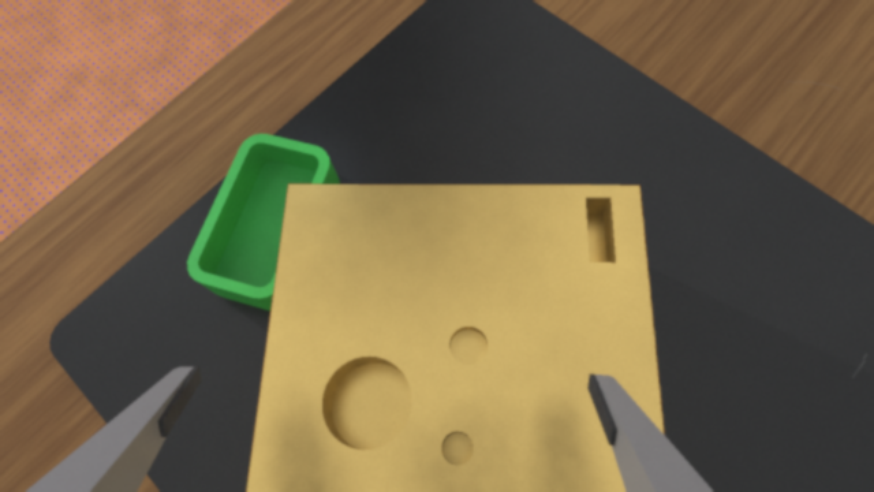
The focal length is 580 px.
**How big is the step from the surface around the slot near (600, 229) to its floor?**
~0.014 metres.

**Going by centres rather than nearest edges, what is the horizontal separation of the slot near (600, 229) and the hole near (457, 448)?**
~0.091 metres.

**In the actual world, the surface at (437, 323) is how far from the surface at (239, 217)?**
~0.135 metres.

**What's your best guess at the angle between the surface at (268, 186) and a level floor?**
~0 degrees.

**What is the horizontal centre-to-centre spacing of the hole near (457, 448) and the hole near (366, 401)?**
~0.033 metres.

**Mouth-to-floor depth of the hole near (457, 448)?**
~0.008 metres.

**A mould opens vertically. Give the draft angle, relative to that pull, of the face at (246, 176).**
~0 degrees.

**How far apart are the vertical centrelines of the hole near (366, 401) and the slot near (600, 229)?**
~0.101 metres.

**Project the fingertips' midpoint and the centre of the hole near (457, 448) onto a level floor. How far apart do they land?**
~0.022 metres.

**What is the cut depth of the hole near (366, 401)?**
~0.014 metres.

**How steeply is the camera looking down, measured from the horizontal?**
~69 degrees.

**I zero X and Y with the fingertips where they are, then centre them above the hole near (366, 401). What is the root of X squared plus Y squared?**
~0.015 metres.

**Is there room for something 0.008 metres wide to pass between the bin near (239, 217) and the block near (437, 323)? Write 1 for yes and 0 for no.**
0

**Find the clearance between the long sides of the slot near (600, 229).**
~0.009 metres.

